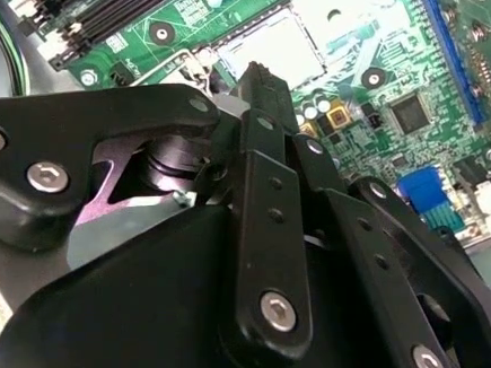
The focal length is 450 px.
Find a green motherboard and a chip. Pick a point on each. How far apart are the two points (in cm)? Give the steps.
Green motherboard: pixel (317, 2), depth ≈ 20.2 cm
Chip: pixel (408, 112), depth ≈ 23.0 cm
Gap in the image plane ≈ 7.2 cm
Depth gap = 23.0 - 20.2 = 2.8 cm
Distance = √(gap in the image plane² + depth gap²) = √(7.2² + 2.8²) = 7.7 cm
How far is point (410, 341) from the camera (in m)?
0.070
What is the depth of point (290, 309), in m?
0.066
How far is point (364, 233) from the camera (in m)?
0.093
